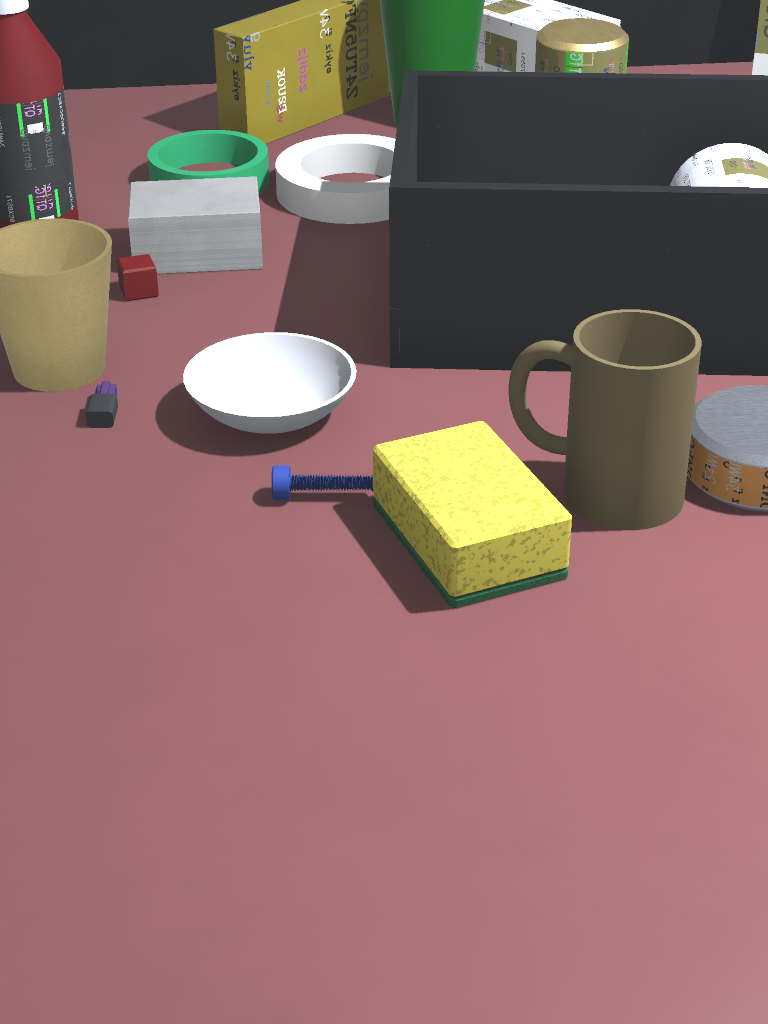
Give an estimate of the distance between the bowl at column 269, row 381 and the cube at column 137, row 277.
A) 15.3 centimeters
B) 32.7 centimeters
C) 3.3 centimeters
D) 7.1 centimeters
A
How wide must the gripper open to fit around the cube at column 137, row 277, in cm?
2.4 centimeters.
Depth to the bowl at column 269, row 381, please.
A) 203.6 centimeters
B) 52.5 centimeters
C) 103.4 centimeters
C
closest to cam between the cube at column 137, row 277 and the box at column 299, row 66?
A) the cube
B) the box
A
